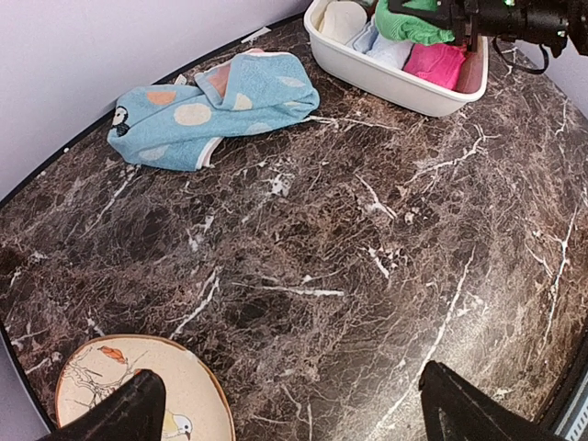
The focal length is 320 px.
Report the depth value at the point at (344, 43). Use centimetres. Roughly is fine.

40 cm.

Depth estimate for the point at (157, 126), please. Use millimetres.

331 mm.

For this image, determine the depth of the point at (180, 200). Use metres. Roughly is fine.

0.35 m.

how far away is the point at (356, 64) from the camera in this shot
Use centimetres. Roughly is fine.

37 cm.

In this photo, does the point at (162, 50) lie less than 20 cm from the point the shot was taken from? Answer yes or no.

No.

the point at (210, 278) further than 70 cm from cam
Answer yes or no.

No.

